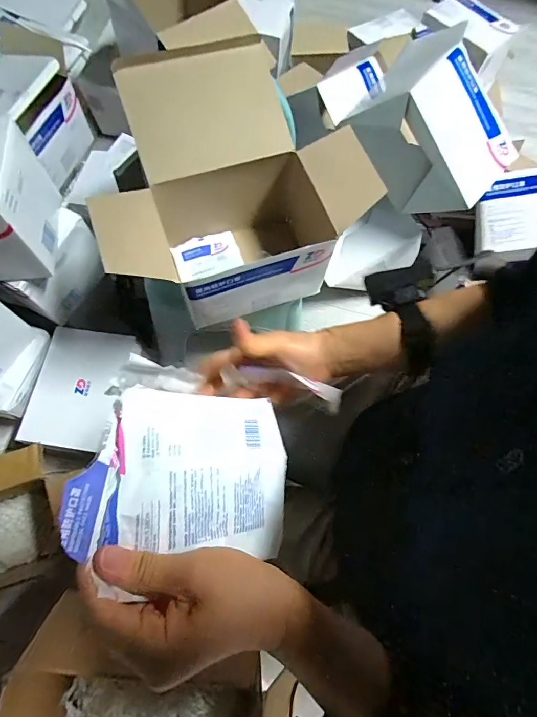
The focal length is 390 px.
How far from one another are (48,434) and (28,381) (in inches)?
5.63

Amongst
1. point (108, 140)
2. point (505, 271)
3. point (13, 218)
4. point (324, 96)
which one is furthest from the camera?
point (108, 140)

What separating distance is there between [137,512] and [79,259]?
66.7 cm

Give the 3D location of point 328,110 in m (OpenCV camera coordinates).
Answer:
(0.131, -0.544, 0.854)

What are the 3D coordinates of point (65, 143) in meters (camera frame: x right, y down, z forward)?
(-0.503, -0.532, 0.960)

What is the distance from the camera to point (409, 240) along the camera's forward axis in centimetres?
93.9

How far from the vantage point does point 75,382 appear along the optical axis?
82.0cm

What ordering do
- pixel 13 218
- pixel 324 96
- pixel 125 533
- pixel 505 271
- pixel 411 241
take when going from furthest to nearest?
pixel 411 241
pixel 324 96
pixel 13 218
pixel 505 271
pixel 125 533

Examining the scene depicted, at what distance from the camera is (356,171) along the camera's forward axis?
0.62 metres

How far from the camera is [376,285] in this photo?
1.04 meters

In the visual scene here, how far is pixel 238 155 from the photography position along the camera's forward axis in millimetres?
733

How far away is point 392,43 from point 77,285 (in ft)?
3.44

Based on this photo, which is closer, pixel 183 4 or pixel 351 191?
pixel 351 191

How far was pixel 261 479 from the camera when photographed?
322mm

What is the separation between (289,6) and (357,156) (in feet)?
2.53

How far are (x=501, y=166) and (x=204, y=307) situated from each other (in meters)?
0.70

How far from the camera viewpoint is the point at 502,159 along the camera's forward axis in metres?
0.82

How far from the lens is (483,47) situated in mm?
1177

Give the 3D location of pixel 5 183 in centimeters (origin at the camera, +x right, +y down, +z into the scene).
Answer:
(-39.5, -26.2, 58.3)

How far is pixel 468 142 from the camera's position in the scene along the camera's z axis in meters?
0.80

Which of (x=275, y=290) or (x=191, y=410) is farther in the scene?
(x=275, y=290)

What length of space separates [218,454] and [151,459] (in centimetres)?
5.4
